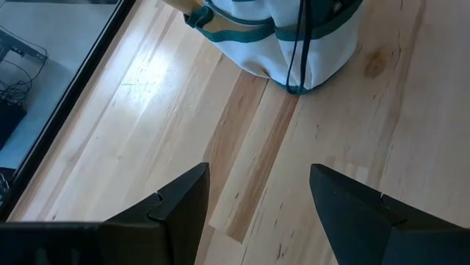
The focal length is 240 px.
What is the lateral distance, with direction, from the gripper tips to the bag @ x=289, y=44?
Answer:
Right by 33 mm.
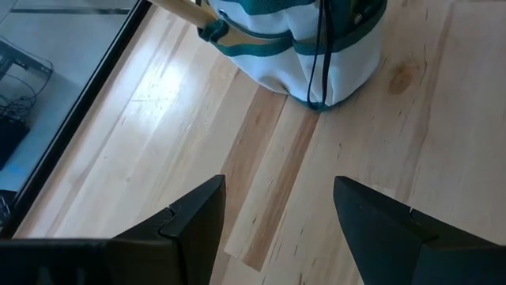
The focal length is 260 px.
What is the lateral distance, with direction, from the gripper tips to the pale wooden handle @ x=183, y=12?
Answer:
Left by 72 mm.
